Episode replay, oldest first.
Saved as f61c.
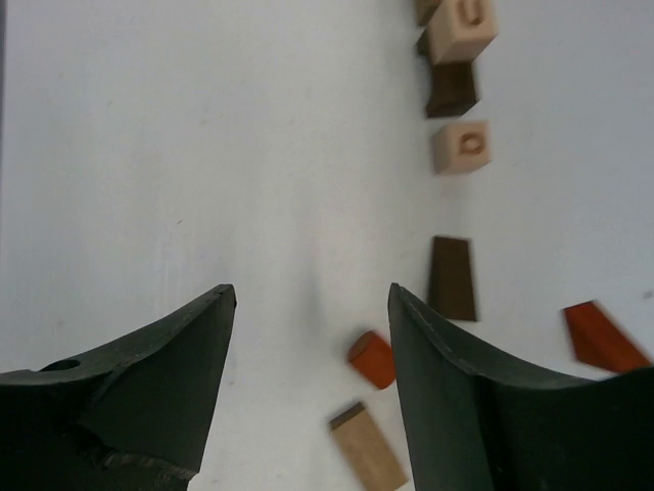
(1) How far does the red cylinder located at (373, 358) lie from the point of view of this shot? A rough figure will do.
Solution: About 26 centimetres.
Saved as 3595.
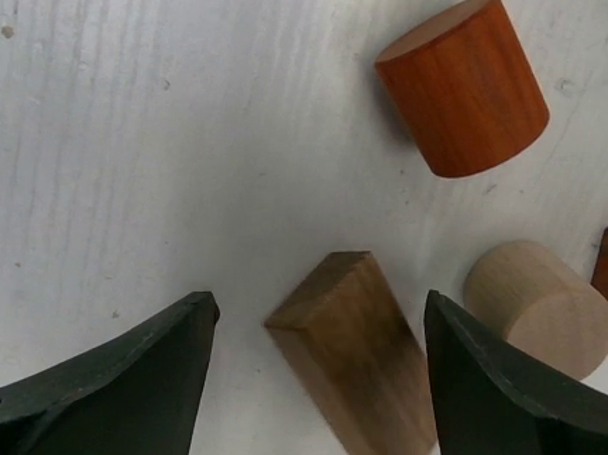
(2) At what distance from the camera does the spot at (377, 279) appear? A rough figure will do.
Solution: About 14 centimetres.
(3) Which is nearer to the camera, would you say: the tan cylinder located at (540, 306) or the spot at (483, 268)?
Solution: The tan cylinder located at (540, 306).
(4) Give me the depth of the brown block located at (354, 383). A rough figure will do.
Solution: About 13 centimetres.
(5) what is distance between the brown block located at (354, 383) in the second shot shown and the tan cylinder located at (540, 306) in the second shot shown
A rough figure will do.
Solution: About 5 centimetres.
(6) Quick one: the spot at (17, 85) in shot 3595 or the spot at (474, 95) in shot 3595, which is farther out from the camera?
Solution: The spot at (17, 85) in shot 3595.
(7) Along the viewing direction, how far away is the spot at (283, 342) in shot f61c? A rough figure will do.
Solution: About 28 centimetres.
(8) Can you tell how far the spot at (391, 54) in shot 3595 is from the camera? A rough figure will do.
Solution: About 12 centimetres.
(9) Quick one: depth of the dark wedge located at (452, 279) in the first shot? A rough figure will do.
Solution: About 28 centimetres.
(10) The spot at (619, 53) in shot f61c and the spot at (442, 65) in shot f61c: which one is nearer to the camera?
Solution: The spot at (442, 65) in shot f61c.
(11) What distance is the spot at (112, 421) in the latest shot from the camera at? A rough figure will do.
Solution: About 9 centimetres.
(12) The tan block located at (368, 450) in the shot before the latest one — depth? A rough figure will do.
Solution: About 27 centimetres.
